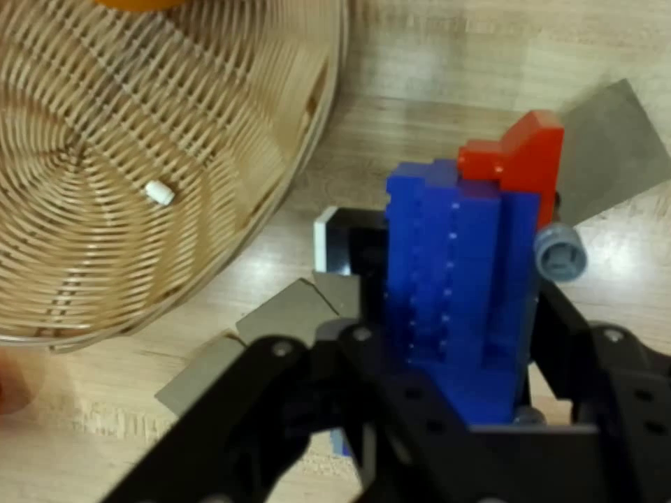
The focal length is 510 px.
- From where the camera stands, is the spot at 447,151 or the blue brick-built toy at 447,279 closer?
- the blue brick-built toy at 447,279
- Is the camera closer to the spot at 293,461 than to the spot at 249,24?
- yes
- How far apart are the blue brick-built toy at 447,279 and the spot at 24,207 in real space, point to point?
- 207 mm
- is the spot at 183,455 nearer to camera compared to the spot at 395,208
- yes
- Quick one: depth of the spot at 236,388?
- 103 mm
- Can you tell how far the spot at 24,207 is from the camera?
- 244 mm
